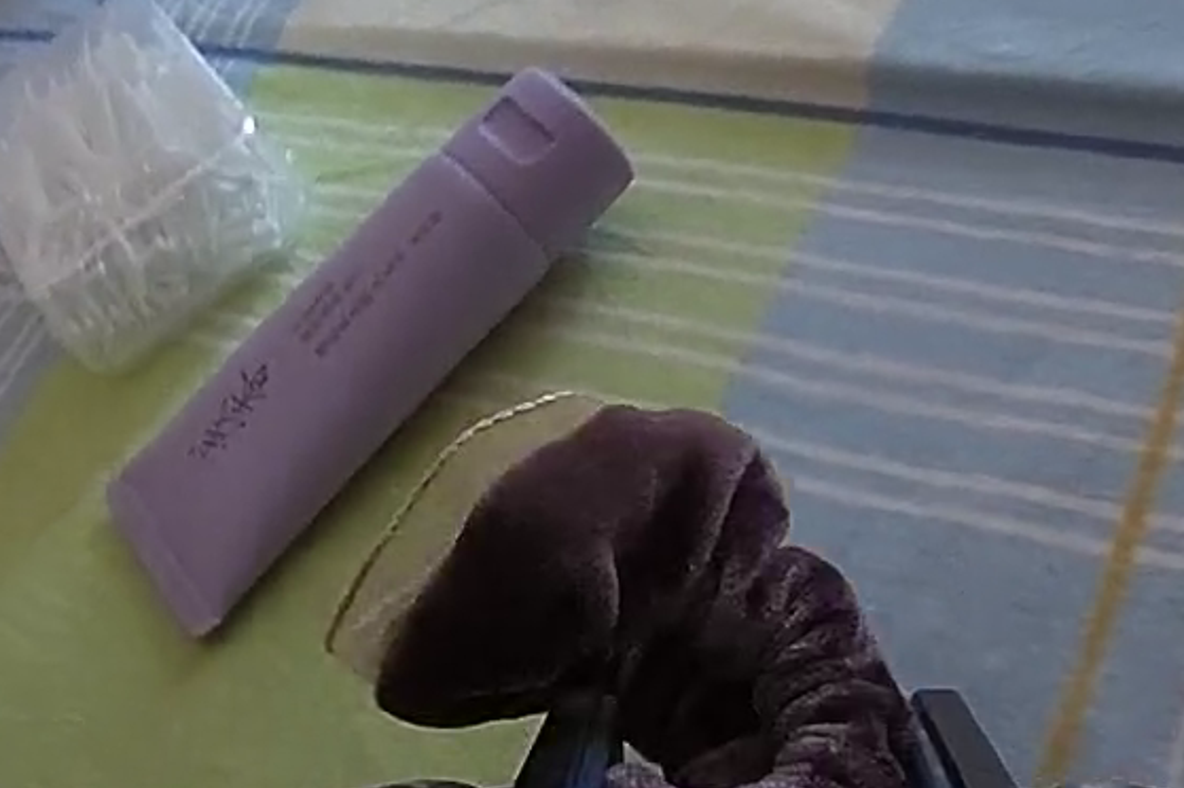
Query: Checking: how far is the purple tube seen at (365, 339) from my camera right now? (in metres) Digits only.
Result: 0.263
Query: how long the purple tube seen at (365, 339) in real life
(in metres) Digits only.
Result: 0.112
